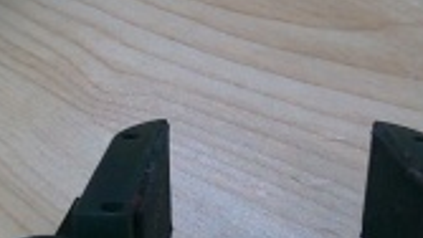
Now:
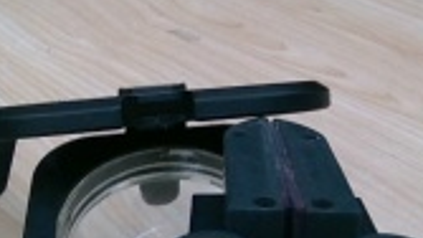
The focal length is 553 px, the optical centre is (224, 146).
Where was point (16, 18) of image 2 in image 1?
out of view
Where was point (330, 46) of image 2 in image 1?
out of view
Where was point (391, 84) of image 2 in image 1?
out of view
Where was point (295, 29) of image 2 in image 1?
out of view
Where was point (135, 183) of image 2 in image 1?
out of view
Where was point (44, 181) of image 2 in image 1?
moved
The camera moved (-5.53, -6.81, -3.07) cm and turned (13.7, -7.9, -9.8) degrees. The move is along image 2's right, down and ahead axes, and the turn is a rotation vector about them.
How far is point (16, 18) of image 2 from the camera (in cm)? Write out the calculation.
In image 1: out of view, so can't triangulate
Estimated depth ≈ 40.9 cm
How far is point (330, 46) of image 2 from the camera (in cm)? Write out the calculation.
In image 1: out of view, so can't triangulate
Estimated depth ≈ 37.8 cm
